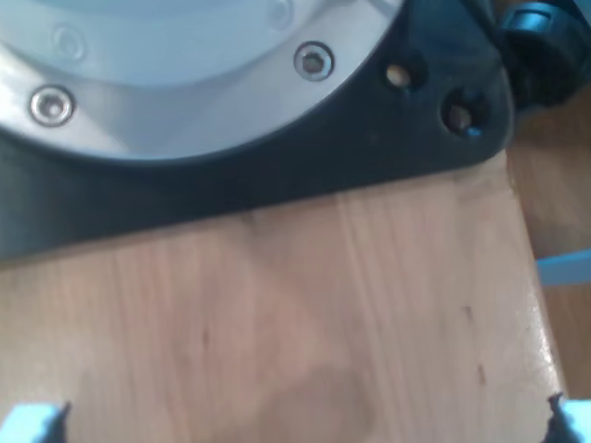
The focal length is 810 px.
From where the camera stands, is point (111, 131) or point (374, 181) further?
point (374, 181)

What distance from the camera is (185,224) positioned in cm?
18.1

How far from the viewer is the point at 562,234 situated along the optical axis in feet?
3.18

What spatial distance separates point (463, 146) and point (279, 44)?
2.67 inches

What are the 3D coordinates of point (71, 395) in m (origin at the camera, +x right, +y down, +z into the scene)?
(-0.047, 0.036, 0.175)

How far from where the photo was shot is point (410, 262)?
0.18 meters

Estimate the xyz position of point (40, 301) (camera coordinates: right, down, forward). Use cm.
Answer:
(-5.4, 1.7, 17.6)

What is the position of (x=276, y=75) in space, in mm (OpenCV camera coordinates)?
(-3, -26, 147)

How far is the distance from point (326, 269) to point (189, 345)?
0.03m

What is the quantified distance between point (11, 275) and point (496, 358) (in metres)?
0.11

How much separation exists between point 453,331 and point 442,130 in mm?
46

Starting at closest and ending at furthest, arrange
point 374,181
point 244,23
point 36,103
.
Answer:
point 244,23
point 36,103
point 374,181

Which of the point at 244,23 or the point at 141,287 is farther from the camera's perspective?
the point at 141,287

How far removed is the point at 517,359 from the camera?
186 mm

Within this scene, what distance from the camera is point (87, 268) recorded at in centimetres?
17.8

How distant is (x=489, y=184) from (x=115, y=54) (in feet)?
0.33

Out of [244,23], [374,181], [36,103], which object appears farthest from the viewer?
[374,181]

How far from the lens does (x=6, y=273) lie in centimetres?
17.6

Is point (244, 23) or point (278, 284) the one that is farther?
point (278, 284)

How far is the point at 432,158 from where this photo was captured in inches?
7.23

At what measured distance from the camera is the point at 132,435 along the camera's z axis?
17.6cm

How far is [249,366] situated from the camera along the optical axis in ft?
0.59

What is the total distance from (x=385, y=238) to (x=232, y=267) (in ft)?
0.12
